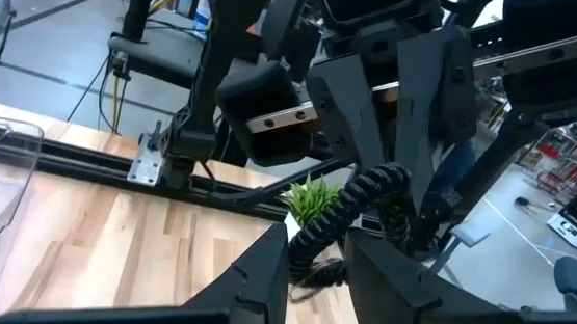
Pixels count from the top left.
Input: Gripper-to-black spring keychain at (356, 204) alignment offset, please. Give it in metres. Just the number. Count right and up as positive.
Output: 0.010, 0.013
